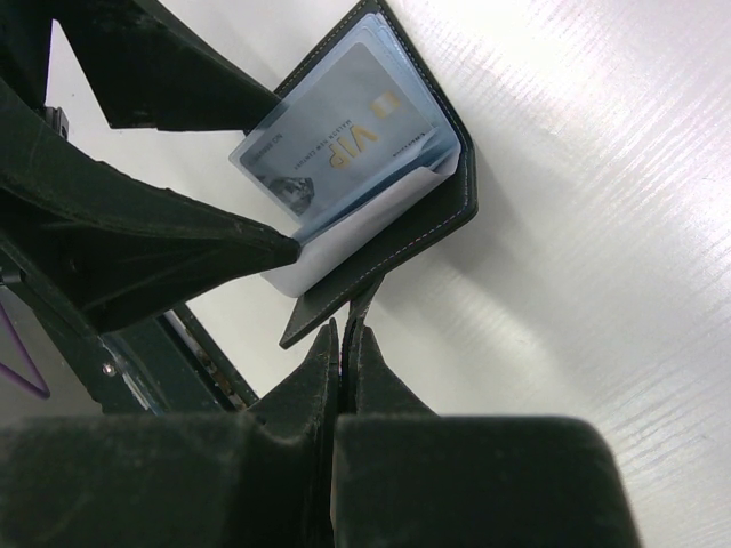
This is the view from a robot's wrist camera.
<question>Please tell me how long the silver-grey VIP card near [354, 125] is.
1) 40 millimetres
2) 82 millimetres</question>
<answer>2</answer>
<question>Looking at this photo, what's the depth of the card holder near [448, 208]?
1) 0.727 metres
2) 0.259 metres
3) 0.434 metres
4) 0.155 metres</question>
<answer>4</answer>
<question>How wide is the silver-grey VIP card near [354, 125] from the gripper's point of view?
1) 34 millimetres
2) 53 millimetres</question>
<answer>2</answer>
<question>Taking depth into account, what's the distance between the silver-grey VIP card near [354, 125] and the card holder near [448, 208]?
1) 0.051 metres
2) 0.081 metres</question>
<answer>2</answer>
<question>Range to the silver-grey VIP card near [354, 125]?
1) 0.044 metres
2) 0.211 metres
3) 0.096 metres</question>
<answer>2</answer>
